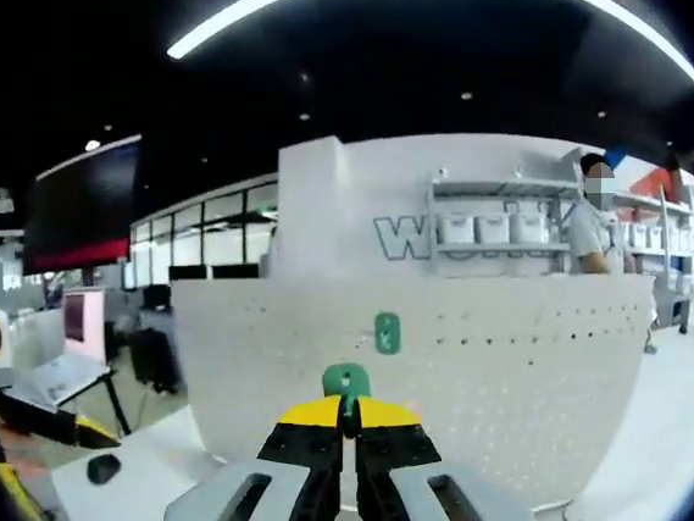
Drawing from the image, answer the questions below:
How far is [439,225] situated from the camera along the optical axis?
198.9cm

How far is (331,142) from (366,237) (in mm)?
1149

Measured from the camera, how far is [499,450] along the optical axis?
0.667ft

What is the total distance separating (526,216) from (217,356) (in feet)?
7.31

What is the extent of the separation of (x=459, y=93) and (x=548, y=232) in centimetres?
146.6

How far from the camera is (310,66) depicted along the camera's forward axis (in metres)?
1.63

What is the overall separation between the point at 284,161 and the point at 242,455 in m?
2.99

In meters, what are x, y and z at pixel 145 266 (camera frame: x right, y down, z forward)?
(-4.029, 0.047, 4.034)

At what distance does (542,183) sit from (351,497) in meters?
2.52

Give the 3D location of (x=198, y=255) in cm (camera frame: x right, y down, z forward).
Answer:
(-273.2, -12.6, 420.1)

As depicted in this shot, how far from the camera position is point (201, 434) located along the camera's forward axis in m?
0.37

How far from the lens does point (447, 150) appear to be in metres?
2.50

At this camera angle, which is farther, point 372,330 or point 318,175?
point 318,175

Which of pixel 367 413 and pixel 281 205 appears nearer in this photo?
pixel 367 413

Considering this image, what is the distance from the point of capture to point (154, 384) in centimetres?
183.9

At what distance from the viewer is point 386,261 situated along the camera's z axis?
2.74 metres

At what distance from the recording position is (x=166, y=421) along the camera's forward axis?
45.1 centimetres

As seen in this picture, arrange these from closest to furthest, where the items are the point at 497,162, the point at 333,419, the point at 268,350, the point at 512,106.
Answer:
the point at 333,419 < the point at 268,350 < the point at 512,106 < the point at 497,162

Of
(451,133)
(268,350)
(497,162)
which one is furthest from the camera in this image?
(451,133)

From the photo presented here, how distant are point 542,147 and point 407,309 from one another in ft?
10.36

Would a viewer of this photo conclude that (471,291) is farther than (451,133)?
No

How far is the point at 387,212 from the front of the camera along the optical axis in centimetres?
273.6

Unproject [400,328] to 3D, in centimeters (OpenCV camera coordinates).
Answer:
(5.4, 6.8, 24.8)
